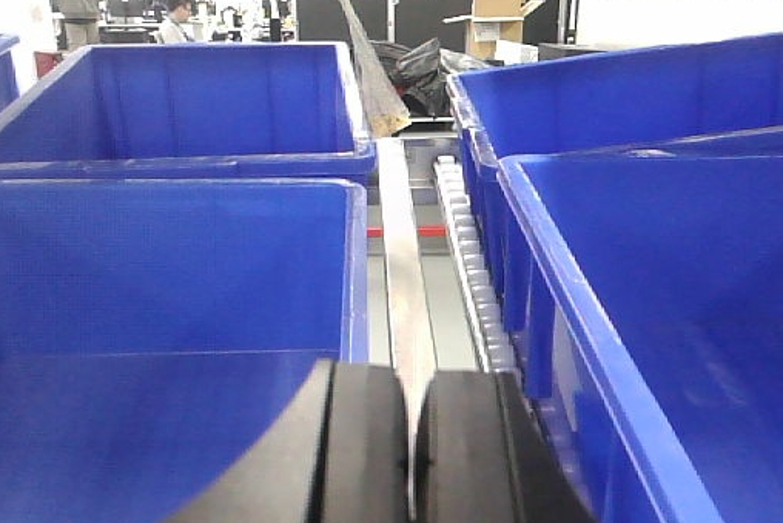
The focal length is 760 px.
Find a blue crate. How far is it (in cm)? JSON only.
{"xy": [185, 108], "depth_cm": 105.7}
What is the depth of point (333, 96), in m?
1.060
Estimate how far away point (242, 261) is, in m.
0.625
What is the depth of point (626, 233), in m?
0.680
